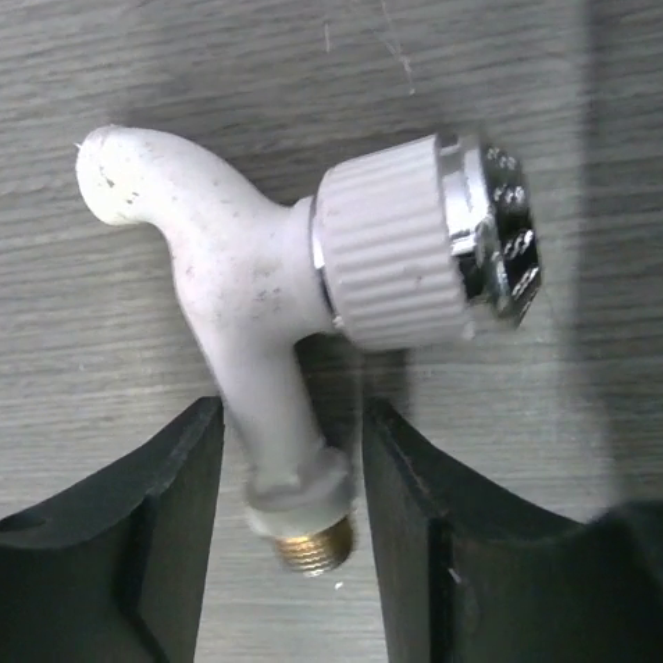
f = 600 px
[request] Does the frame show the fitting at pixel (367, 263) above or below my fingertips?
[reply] above
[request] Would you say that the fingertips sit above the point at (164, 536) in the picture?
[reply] yes
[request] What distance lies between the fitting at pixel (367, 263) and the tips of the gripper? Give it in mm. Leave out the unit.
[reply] 57
